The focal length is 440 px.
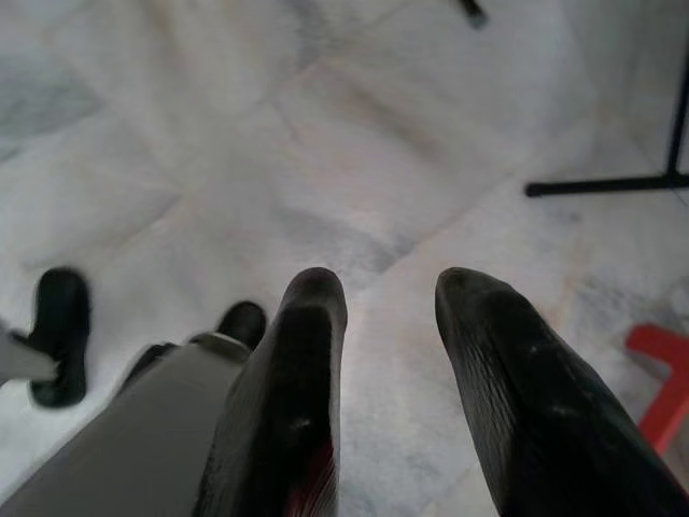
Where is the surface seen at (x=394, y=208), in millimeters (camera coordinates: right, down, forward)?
(77, -71, 676)

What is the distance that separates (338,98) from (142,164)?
313mm

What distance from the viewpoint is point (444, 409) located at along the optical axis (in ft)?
2.189

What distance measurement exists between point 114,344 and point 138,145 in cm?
29.5

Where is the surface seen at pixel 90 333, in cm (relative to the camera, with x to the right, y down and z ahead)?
(-37.0, 11.6, 62.9)

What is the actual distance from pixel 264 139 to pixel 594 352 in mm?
629

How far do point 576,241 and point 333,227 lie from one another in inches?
15.96

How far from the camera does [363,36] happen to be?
0.688 metres

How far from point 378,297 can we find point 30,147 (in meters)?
0.561

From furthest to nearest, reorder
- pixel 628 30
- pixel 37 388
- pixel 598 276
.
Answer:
pixel 628 30, pixel 598 276, pixel 37 388

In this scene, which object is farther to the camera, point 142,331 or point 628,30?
point 628,30

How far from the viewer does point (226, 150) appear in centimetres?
65.7

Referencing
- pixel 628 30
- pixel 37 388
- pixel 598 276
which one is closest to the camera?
pixel 37 388

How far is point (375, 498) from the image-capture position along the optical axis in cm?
65.1

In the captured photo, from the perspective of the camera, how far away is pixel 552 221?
71.4 centimetres

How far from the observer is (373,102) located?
26.87 inches

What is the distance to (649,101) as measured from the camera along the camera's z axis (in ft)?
2.789

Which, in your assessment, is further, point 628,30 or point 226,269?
point 628,30

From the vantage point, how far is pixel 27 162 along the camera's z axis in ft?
2.073

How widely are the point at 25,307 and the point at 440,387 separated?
0.624 metres

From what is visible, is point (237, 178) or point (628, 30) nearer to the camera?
point (237, 178)

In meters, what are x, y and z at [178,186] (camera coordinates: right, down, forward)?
(-0.250, -0.100, 0.648)

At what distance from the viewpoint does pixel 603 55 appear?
2.807 ft
